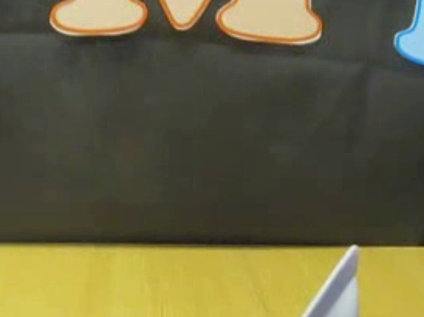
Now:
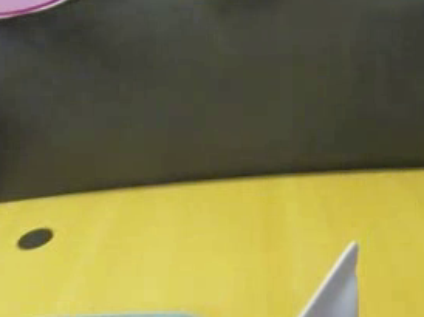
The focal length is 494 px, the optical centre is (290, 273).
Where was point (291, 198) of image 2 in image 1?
[117, 267]
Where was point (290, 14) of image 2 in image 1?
[142, 71]
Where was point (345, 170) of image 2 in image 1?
[180, 241]
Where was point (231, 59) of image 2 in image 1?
[74, 114]
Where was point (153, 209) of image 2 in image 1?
out of view
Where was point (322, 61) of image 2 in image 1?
[167, 124]
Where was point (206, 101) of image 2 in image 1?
[43, 156]
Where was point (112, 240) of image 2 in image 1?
out of view
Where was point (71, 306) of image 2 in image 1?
out of view
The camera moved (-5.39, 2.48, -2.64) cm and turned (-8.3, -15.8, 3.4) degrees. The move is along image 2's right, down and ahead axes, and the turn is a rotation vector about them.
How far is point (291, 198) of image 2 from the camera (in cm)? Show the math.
Same point in image 1: (117, 267)
Lens distortion: too large to triangulate
Estimated depth ≈ 67.2 cm
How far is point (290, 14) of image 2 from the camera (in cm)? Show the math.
Same point in image 1: (142, 71)
Lens distortion: too large to triangulate
Estimated depth ≈ 56.5 cm
